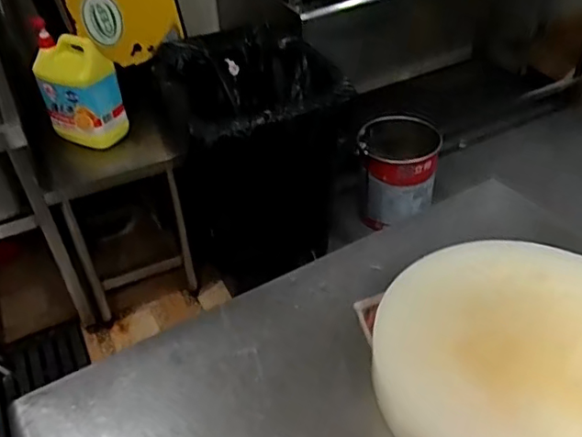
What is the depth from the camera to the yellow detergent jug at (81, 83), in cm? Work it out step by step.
Edge pixels: (39, 16), (86, 147)
Actual size across the line of sight ~ 36.3 cm
Apparent size = sqrt((86 - 39)**2 + (147 - 16)**2) = 139 px
Focal length ~ 580 px
Depth = focal length * actual size / apparent size = 580 * 36.3 / 139 = 151.5 cm
